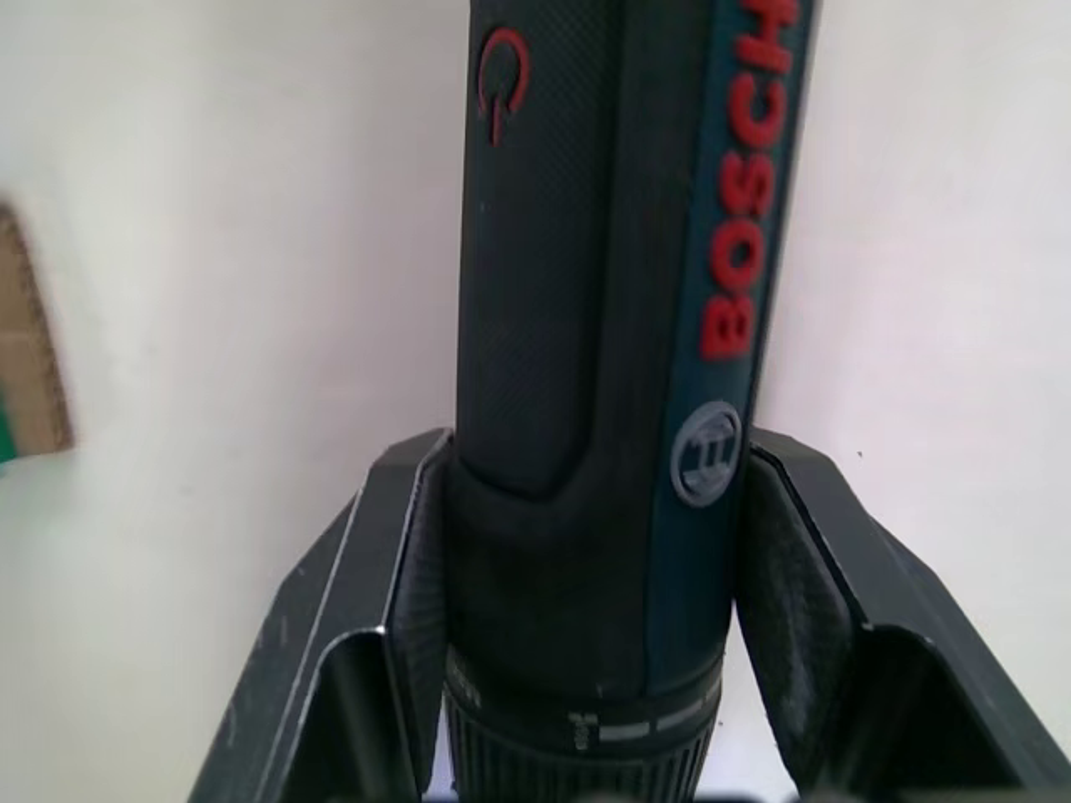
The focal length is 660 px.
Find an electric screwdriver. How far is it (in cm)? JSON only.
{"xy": [633, 124], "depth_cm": 5.9}
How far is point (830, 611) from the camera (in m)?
0.061
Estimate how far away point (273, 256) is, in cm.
10.1
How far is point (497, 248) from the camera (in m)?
0.070
